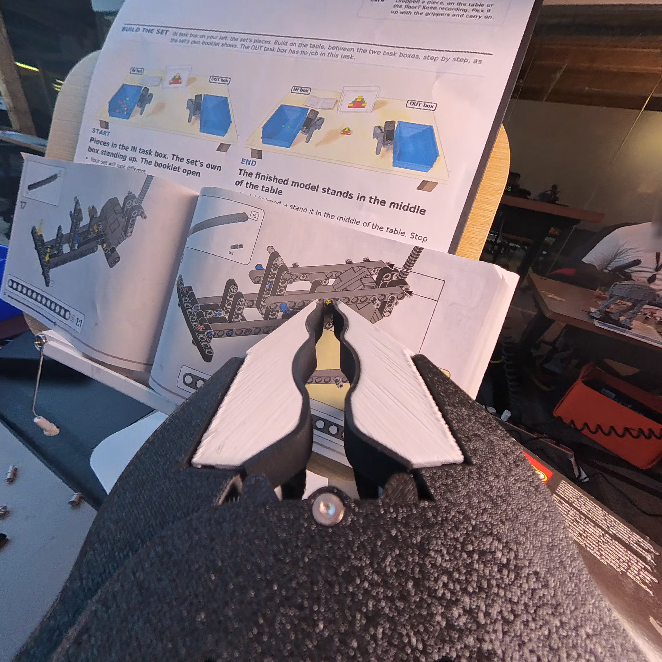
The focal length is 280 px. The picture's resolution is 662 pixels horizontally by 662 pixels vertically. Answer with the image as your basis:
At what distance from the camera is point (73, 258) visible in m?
0.203

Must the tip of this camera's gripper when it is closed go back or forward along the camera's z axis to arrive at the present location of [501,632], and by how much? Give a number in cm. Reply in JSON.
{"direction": "back", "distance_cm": 11.4}

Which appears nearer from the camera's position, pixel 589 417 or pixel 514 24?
pixel 514 24

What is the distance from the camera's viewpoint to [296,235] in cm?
15.3

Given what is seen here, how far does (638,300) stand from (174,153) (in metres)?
1.559

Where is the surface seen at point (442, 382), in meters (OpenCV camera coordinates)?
(0.034, 0.016, 0.086)

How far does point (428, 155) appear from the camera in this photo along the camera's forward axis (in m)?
0.149

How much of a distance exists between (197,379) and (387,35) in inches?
8.92

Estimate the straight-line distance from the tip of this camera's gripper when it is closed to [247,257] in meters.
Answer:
0.054

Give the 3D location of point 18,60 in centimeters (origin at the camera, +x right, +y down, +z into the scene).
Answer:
(-418.8, -361.9, 372.1)

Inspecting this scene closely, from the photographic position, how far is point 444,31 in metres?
0.153

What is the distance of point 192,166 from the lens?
0.610 feet

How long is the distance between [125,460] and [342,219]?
0.335 metres

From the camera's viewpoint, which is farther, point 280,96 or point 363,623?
point 280,96

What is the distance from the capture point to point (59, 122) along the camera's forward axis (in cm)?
22.2

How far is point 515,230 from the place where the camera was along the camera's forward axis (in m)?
1.181

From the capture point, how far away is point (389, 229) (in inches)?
6.07

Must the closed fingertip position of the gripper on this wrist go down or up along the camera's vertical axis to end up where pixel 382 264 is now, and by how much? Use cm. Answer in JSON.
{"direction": "up", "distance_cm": 2.1}

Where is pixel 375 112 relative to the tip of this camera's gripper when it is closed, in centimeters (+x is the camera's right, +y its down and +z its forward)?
(2.5, -10.9, 0.5)

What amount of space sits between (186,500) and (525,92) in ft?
13.237

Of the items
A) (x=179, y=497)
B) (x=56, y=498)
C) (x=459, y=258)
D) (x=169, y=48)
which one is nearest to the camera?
(x=179, y=497)

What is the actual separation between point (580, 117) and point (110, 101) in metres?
3.700

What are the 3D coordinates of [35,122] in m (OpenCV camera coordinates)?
(-4.175, -2.942, 3.927)

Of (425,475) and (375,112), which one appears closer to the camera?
(425,475)

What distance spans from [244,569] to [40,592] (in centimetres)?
30.5

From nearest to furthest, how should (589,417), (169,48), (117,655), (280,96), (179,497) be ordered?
1. (117,655)
2. (179,497)
3. (280,96)
4. (169,48)
5. (589,417)

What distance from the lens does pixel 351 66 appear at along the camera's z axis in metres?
0.163
